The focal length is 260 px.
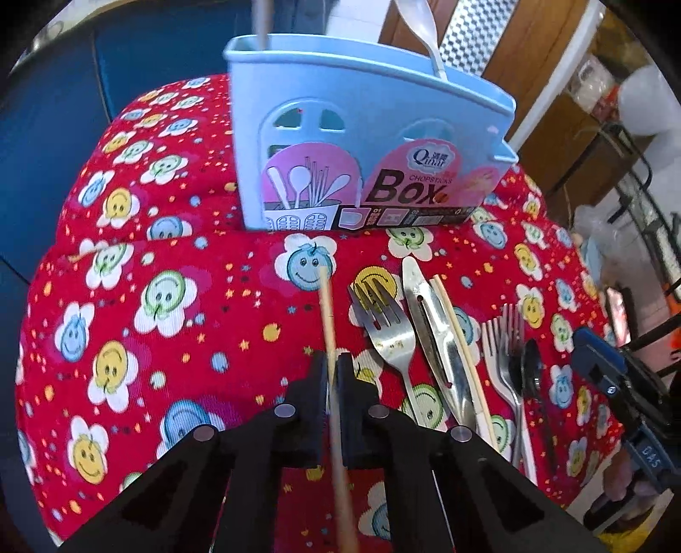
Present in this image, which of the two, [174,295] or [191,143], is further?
[191,143]

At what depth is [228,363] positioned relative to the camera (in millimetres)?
117

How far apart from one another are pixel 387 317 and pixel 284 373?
61 millimetres

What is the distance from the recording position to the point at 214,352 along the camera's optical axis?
0.118 meters

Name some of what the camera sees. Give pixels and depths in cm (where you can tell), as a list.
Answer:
- steel knife (425, 323): 14.4 cm
- wooden chopstick (326, 306): 13.5 cm
- steel fork (390, 335): 13.1 cm
- white spoon (419, 30)
- dark spoon (531, 370): 12.4 cm
- red flowered cloth (149, 340): 11.3 cm

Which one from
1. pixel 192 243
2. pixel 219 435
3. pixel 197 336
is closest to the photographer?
pixel 219 435

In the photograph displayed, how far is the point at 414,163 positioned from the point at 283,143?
69 mm

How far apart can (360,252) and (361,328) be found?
0.048 m

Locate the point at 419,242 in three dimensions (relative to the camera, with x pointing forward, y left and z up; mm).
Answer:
(173, -59, 34)

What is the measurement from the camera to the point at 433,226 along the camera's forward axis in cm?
18.5

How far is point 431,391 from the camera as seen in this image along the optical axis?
129 millimetres

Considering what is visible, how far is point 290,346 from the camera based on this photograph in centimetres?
12.8

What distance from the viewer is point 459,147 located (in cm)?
11.6

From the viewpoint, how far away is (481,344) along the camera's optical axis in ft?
0.481

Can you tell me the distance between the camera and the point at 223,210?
0.576 feet

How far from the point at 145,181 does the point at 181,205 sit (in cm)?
4.2

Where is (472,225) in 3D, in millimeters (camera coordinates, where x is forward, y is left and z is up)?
(196, -117, 56)

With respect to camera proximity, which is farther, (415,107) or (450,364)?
(450,364)
